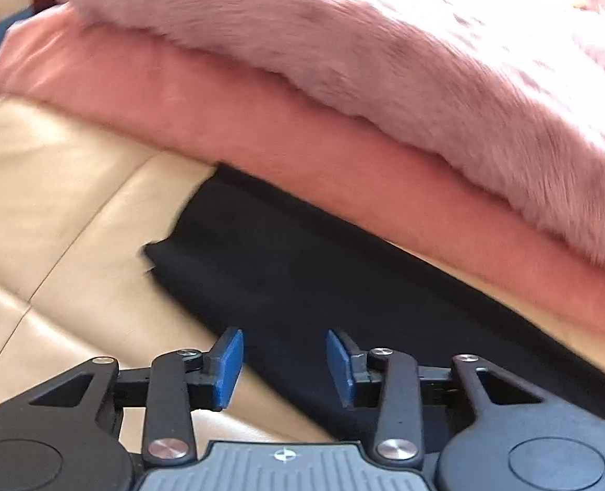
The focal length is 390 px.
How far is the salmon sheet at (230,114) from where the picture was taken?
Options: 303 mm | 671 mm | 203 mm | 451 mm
303 mm
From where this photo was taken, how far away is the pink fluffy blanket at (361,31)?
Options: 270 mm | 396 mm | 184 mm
270 mm
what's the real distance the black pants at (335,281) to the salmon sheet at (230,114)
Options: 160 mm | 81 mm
160 mm
